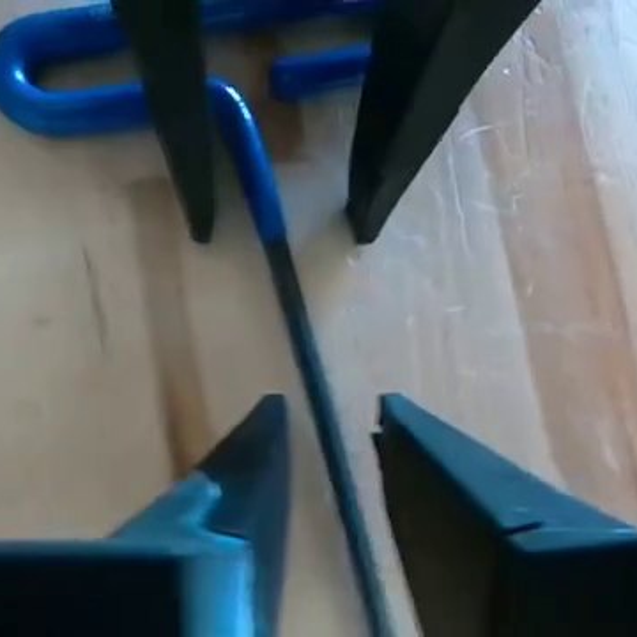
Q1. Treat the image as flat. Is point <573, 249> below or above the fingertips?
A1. above

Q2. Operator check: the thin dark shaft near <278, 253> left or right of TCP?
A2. left

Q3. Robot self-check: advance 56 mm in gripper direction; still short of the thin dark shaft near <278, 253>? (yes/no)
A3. no

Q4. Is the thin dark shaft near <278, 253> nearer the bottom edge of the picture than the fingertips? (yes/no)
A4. no

